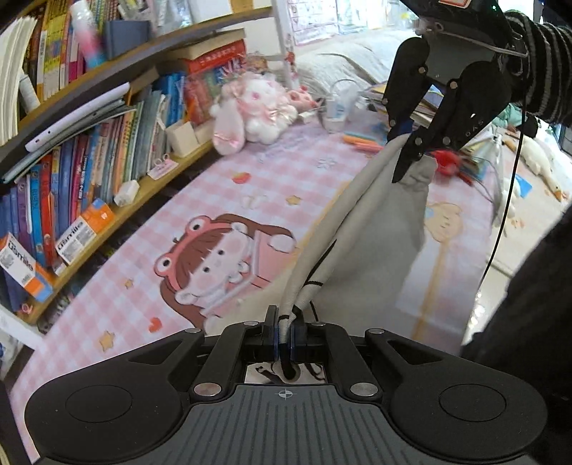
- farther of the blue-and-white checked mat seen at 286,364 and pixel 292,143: not in view
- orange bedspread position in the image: orange bedspread not visible
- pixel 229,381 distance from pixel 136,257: 46 centimeters
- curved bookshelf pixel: 156,186
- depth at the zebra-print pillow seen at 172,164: can't see any zebra-print pillow
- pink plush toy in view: yep
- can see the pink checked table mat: yep
